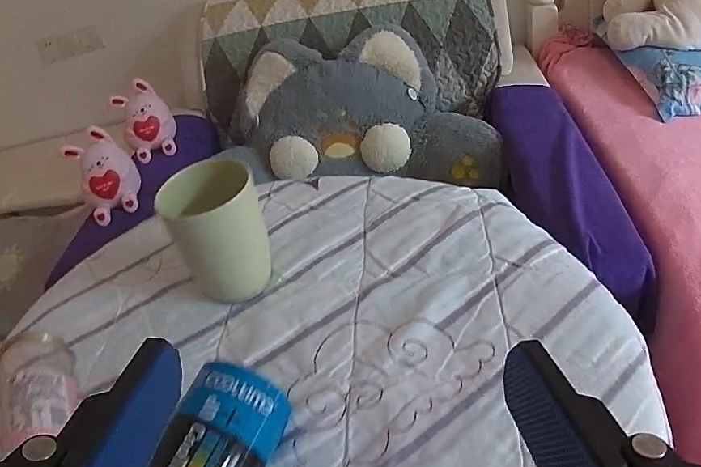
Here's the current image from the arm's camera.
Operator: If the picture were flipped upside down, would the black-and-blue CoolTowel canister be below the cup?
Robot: No
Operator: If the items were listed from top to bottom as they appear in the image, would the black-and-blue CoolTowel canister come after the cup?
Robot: Yes
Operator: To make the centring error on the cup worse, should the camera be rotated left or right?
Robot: Right
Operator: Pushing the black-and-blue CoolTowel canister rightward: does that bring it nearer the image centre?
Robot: Yes
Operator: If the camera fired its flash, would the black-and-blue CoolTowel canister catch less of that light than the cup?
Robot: No
